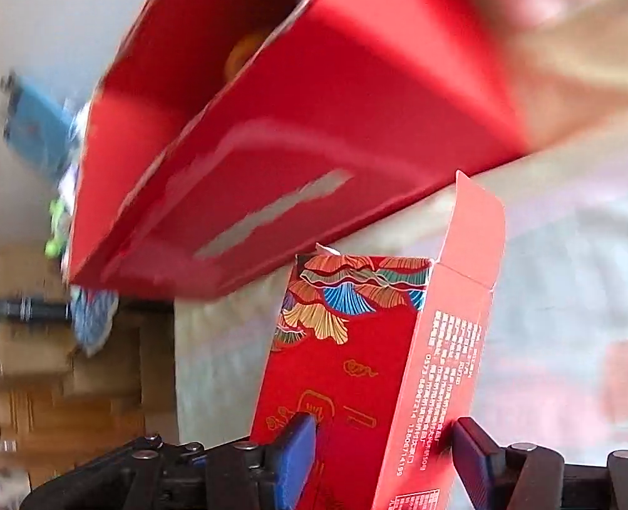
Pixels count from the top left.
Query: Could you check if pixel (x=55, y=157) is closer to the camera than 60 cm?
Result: nope
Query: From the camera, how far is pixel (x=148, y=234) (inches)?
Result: about 9.6 in
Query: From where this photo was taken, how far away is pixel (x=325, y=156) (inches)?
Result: about 7.5 in
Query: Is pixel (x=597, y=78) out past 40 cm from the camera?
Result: nope
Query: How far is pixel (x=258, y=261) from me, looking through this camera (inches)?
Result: about 12.0 in
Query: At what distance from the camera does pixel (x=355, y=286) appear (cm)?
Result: about 13.7 cm
